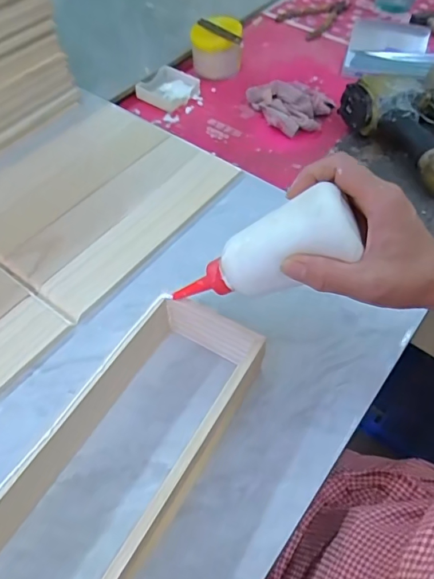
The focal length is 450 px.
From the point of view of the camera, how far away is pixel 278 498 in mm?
348

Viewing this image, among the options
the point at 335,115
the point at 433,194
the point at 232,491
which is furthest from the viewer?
the point at 335,115

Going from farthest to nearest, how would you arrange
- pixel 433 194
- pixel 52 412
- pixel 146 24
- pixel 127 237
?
pixel 146 24
pixel 433 194
pixel 127 237
pixel 52 412

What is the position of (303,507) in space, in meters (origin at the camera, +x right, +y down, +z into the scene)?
(0.066, 0.166, 0.346)

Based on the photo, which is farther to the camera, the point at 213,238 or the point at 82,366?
the point at 213,238

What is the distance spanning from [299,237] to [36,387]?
0.872 feet

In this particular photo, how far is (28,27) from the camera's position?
54.9cm

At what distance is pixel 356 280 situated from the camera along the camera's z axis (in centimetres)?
30.3

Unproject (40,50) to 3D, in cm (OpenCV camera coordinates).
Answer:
(-22.3, -30.2, 57.2)

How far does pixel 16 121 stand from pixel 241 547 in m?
0.560

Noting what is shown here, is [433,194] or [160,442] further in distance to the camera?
[433,194]

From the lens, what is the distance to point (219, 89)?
0.716 meters

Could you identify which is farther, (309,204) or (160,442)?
(160,442)

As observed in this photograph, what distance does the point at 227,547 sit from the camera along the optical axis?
0.331m

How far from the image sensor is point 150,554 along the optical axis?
326mm

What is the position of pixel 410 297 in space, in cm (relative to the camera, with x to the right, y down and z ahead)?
(13.3, 0.5, 31.1)

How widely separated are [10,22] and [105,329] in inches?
15.60

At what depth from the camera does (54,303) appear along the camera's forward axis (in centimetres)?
44.7

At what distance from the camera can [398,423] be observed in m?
0.855

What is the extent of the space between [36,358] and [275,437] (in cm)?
22.6

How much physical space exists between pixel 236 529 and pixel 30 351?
0.238m

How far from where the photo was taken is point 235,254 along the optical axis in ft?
1.106

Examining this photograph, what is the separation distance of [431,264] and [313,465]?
0.594ft
